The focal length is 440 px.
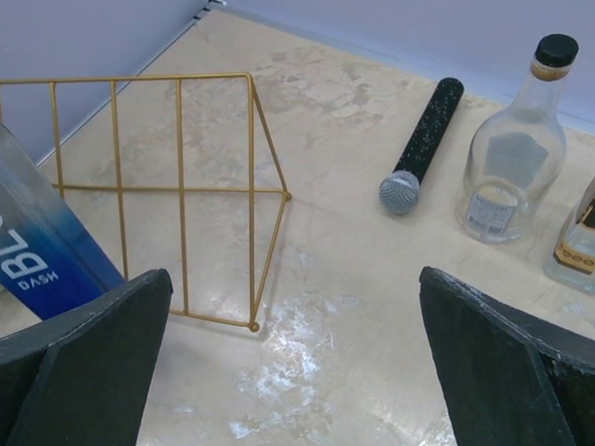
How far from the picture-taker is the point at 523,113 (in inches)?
15.54

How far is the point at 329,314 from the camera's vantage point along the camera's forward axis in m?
0.52

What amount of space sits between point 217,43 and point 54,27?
0.27 meters

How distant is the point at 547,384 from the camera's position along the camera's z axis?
0.227 ft

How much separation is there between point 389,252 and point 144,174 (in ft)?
1.29

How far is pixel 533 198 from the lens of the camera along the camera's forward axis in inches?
17.50

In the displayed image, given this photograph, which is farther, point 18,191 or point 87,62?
point 87,62

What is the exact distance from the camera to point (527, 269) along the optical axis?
0.51 metres

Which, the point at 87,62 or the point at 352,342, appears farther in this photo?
the point at 87,62

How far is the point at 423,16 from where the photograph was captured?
641 mm

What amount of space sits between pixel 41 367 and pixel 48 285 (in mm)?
306

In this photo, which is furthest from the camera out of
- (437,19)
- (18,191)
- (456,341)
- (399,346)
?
(437,19)

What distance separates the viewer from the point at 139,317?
0.408 feet

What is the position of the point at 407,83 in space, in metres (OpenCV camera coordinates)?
(0.173, -0.219, 0.684)

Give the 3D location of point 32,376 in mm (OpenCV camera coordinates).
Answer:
(-48, 28, 78)

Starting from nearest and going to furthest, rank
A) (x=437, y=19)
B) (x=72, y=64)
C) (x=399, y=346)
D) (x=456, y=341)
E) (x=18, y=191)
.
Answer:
1. (x=456, y=341)
2. (x=18, y=191)
3. (x=399, y=346)
4. (x=437, y=19)
5. (x=72, y=64)

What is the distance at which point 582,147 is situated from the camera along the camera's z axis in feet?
1.88

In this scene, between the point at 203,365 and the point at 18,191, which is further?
the point at 203,365

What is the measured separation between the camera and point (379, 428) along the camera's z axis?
1.470 feet

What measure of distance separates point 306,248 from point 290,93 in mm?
287

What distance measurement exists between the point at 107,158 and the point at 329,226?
1.294 feet

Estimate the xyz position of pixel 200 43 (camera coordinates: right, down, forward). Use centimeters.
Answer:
(-18.5, -34.2, 82.7)

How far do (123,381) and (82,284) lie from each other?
0.28m
